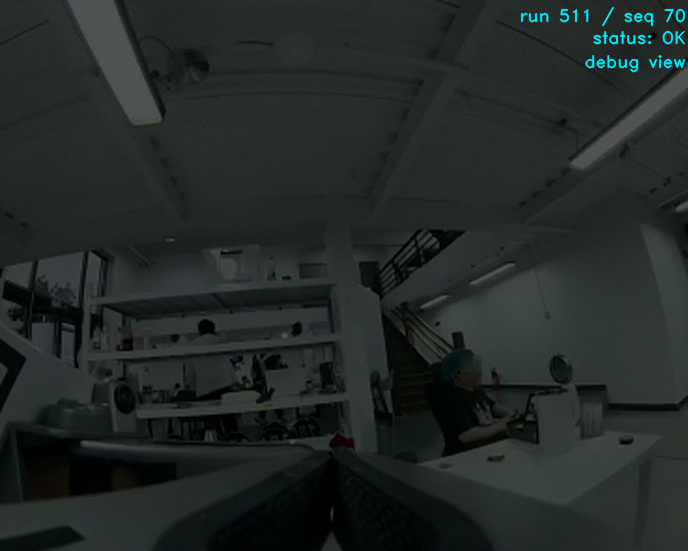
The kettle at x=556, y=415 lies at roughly 2.8ft from the camera.
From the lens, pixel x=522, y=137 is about 7.2ft away.
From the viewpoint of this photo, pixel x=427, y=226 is 10.3ft away.
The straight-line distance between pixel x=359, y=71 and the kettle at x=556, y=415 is 6.8ft.
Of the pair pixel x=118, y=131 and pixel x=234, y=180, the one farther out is pixel x=234, y=180.
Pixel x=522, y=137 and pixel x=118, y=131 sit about 9.9ft from each other.
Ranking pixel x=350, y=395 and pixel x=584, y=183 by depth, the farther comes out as pixel x=584, y=183.
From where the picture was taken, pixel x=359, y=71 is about 5.3ft away.
